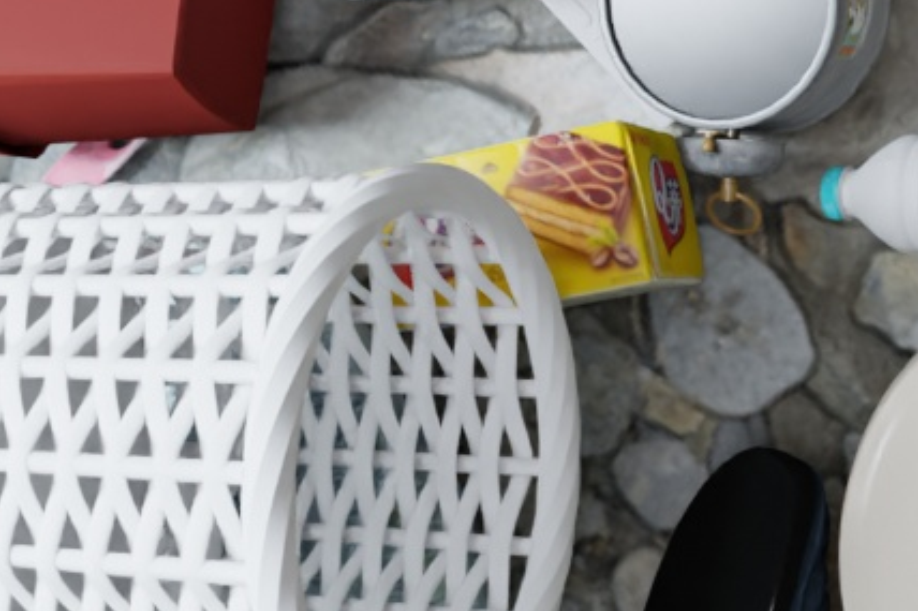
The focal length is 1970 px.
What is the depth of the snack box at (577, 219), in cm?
73.8
